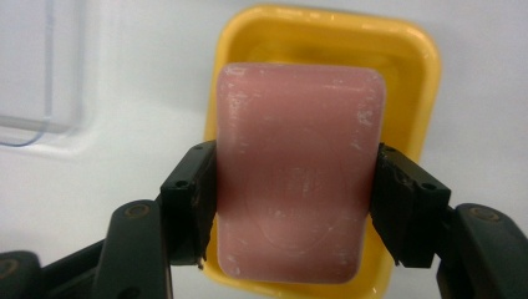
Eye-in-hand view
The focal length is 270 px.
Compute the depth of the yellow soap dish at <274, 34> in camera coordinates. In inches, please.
About 4.8 in.
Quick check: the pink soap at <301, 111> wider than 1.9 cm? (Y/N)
Y
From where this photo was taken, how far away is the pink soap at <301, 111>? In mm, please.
Depth: 71 mm.
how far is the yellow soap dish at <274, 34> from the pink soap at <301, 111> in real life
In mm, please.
Straight line: 66 mm.
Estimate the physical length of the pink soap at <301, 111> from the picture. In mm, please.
Estimated 65 mm.
